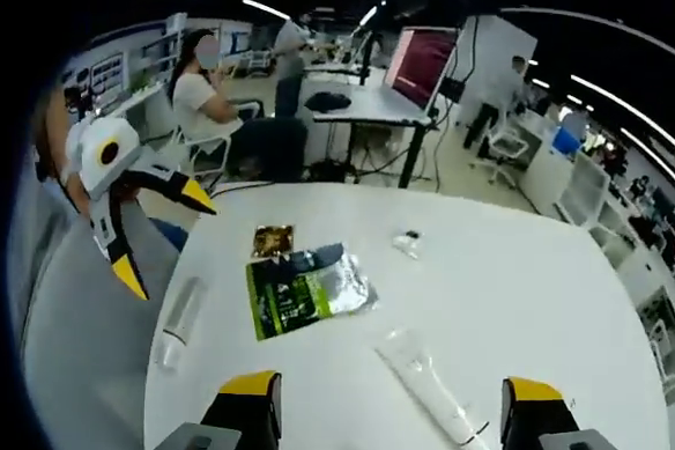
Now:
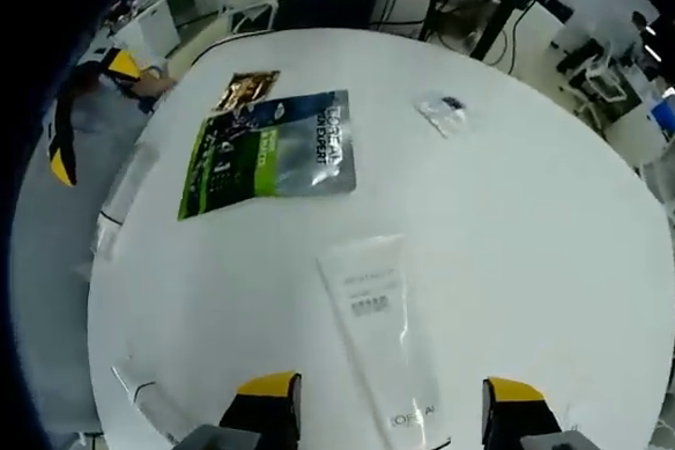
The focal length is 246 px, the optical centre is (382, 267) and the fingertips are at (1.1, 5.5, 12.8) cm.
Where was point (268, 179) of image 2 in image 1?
[325, 308]
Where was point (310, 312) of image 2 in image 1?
[379, 377]
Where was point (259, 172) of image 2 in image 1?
[316, 304]
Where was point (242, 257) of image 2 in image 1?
[324, 358]
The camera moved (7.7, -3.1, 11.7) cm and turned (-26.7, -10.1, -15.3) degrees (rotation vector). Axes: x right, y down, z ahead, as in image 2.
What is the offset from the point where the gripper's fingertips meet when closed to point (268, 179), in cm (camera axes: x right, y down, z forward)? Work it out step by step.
In image 1: (325, 308)
Lens distortion: too large to triangulate
Depth by eye ≈ 16.5 cm
Right of the camera ≈ -8.8 cm
Down from the camera ≈ -6.7 cm
From the fingertips = (right, down, depth) - fingertips = (-8.8, -6.7, 16.5) - (1.1, 5.5, 12.8) = (-9.9, -12.2, 3.7) cm
If I closed now, would that point be between the fingertips? no
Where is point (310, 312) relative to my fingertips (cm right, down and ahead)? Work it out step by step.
In image 1: (379, 377)
Lens distortion: small
Without the rotation = (379, 377) rotated by (26.7, 10.1, 15.3) degrees = (409, 258)
Parallax in x = 409 - 310 = 99 px
Pixels from centre = 409 - 382 = 27 px
Depth = (focal length × move right - pixels from centre × move ahead) / parallax = (246 × 7.7 - 27 × 11.7) / 99 = (1894.2 - 315.9) / 99 = 1578.3 / 99 = 15.9 cm
Right of the camera ≈ -4.9 cm
Down from the camera ≈ 3.1 cm
From the fingertips = (right, down, depth) - fingertips = (-4.9, 3.1, 15.9) - (1.1, 5.5, 12.8) = (-6.0, -2.4, 3.1) cm
If I closed now, would that point be between the fingertips? no
